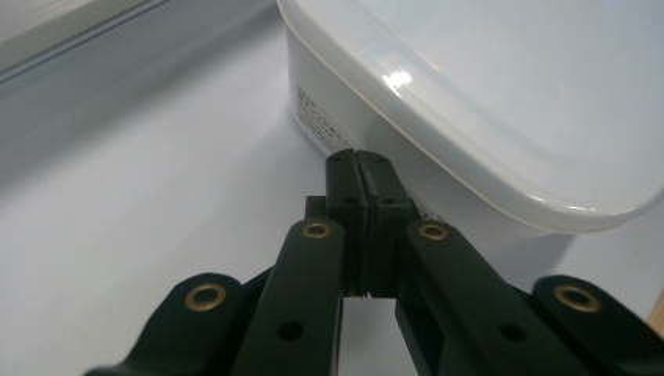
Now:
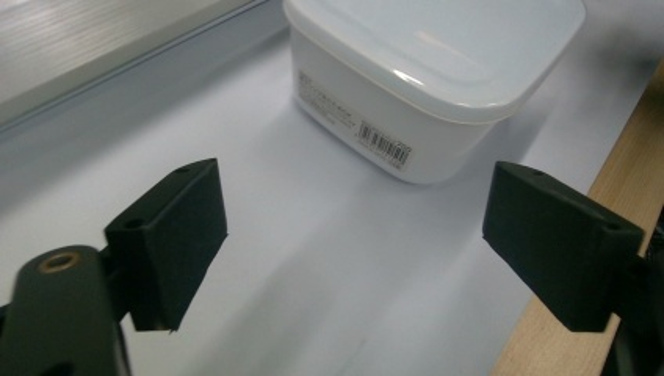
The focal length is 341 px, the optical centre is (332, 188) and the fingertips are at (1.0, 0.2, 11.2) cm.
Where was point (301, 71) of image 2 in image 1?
[300, 88]
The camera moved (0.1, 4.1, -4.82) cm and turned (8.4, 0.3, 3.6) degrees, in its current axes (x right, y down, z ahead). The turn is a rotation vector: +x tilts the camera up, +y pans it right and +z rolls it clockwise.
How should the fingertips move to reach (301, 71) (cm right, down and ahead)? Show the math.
Same point in image 1: (300, 88)
Lens distortion: small
With the camera's turn undone = (300, 88) rotated by (-8.4, -0.3, -3.6) degrees = (295, 143)
Parallax in y = 143 - 71 = 72 px
Pixels from centre = 143 - 188 = -45 px
Depth = (focal length · move down - pixels from centre · move ahead) / parallax = (341 · 4.1 - (-45) · (-4.82)) / 72 = (1398.1 - 216.9) / 72 = 1181.2 / 72 = 16.4 cm
Right of the camera = (x - centre x) · depth / focal length = (301 - 332) · 16.4 / 341 = -1.5 cm
Down from the camera = (y - centre y) · depth / focal length = (71 - 188) · 16.4 / 341 = -5.6 cm
Offset = (right, down, depth) - fingertips = (-1.5, -5.6, 16.4) - (1.0, 0.2, 11.2) = (-2.5, -5.8, 5.2) cm
Between the fingers? no
